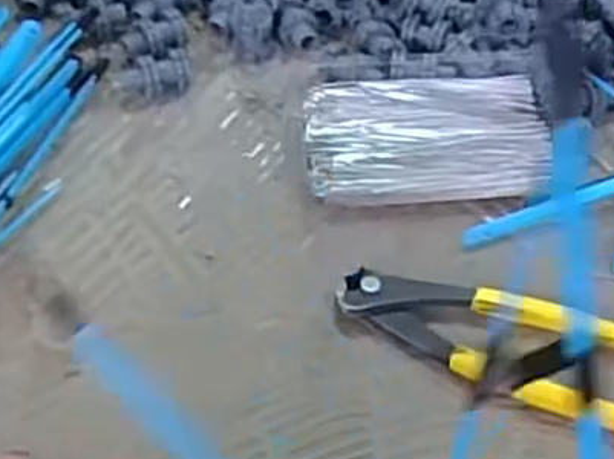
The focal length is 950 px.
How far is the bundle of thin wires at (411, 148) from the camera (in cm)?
51.4
